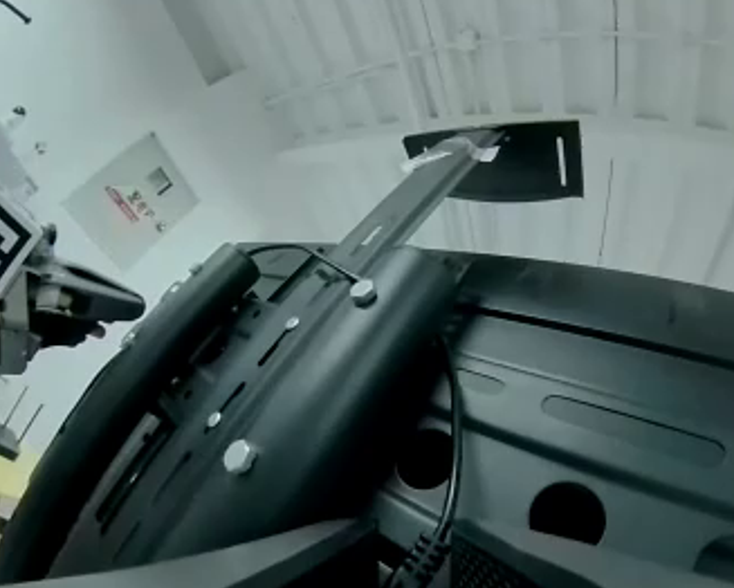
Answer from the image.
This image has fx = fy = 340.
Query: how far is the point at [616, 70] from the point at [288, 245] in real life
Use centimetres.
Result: About 134.0 centimetres apart.
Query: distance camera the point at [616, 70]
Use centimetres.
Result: 98.7 centimetres from the camera.
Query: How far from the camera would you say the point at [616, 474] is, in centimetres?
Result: Roughly 9.8 centimetres.
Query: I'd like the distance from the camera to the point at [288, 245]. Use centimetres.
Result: It's about 67.0 centimetres away.
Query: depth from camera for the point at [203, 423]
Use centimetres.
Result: It's about 22.2 centimetres away.
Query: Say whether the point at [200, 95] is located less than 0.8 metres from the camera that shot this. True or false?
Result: False
